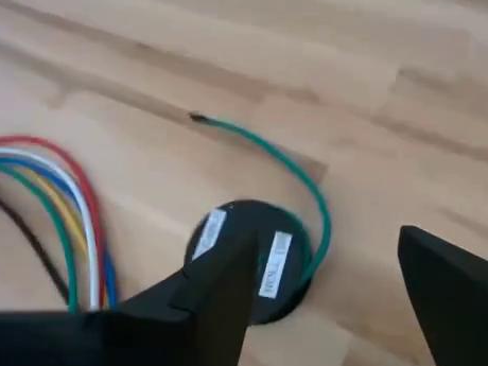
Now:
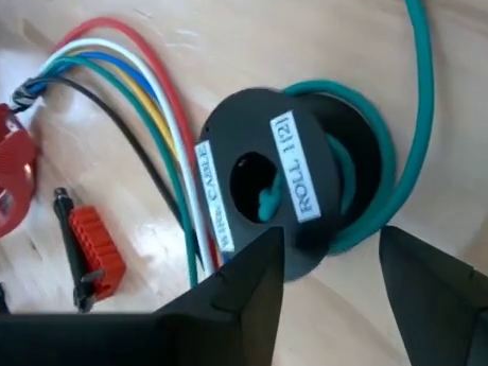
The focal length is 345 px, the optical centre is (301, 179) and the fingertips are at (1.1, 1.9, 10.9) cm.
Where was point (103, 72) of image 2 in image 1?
[16, 176]
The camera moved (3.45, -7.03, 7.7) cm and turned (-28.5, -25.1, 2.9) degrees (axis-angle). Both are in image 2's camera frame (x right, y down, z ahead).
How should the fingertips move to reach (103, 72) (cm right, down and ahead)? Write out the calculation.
In image 1: (16, 176)
Lens distortion: small
Without the rotation = (16, 176) rotated by (28.5, 25.1, -2.9) degrees = (192, 18)
Disparity in x = 192 - 103 = 89 px
Pixels from centre = 192 - 301 = -109 px
Depth = (focal length * move right - pixels from centre * move ahead) / disparity = (345 * 3.45 - (-109) * 7.7) / 89 = (1190.25 - (-839.3)) / 89 = 2029.55 / 89 = 22.8 cm
Right of the camera = (x - centre x) * depth / focal length = (103 - 301) * 22.8 / 345 = -13.1 cm
Down from the camera = (y - centre y) * depth / focal length = (72 - 179) * 22.8 / 345 = -7.1 cm
Offset = (right, down, depth) - fingertips = (-13.1, -7.1, 22.8) - (1.1, 1.9, 10.9) = (-14.2, -9.0, 11.9) cm
Between the fingers? no
